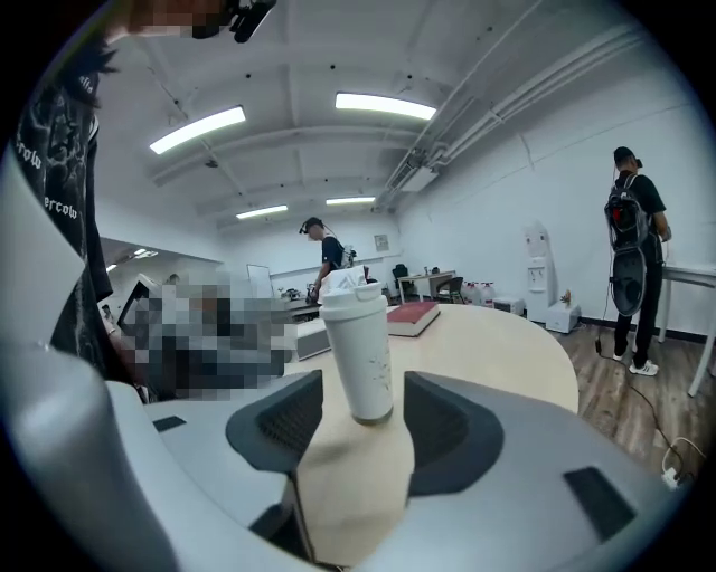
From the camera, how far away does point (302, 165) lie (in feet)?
9.761

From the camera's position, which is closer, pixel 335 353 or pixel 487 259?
pixel 335 353

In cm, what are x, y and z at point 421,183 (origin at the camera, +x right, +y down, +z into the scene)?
(137.2, -241.5, 343.1)

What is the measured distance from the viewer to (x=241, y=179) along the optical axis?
2.818m

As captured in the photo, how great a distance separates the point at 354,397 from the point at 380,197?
5306 millimetres

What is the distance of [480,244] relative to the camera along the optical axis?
2.680 metres

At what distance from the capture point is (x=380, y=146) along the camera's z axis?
267.7 centimetres

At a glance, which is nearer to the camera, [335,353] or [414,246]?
[335,353]

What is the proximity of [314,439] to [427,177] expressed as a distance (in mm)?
4225

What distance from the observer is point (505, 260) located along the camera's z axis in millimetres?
2251

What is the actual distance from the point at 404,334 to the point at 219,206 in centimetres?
527.9

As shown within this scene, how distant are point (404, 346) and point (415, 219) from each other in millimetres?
4808

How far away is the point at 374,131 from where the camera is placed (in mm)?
2387

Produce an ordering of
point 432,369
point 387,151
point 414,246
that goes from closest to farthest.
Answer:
1. point 432,369
2. point 387,151
3. point 414,246

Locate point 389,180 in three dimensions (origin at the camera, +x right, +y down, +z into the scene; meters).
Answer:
(0.633, -2.431, 3.410)

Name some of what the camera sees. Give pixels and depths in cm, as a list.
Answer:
- cup (358, 350): 19.6 cm

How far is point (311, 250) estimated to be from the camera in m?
4.989

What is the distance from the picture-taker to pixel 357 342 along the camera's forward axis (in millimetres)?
194
